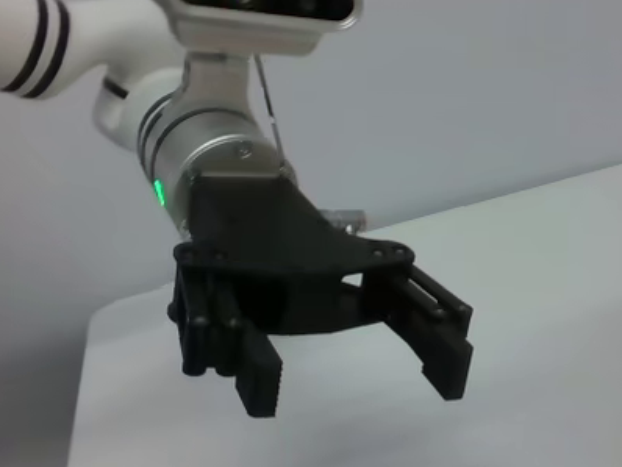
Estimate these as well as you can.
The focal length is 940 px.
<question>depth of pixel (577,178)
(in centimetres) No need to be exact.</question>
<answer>approx. 89 centimetres</answer>
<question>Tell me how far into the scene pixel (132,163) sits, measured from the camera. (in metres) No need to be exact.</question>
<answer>approx. 0.84 metres</answer>
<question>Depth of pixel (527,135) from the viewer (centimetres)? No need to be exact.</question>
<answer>approx. 89 centimetres</answer>
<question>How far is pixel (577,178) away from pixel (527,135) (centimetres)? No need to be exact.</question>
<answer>approx. 6 centimetres</answer>
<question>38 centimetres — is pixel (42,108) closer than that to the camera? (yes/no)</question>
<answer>no</answer>
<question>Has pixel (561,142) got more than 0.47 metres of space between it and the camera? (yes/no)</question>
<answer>yes</answer>
